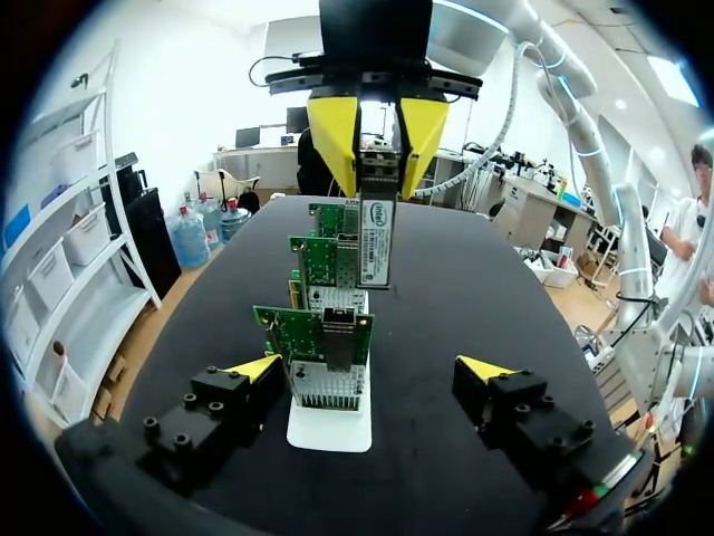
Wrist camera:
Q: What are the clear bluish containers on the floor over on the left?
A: They're large water jugs, the kind used for water coolers.
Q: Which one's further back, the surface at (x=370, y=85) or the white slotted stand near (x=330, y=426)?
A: white slotted stand near (x=330, y=426)
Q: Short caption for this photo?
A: Robot gripper working over circuit boards
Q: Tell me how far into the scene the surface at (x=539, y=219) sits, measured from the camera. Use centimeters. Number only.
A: 161
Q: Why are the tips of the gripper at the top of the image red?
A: They aren't red, those gripper tips are yellow.
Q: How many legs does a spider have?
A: A spider has eight legs.
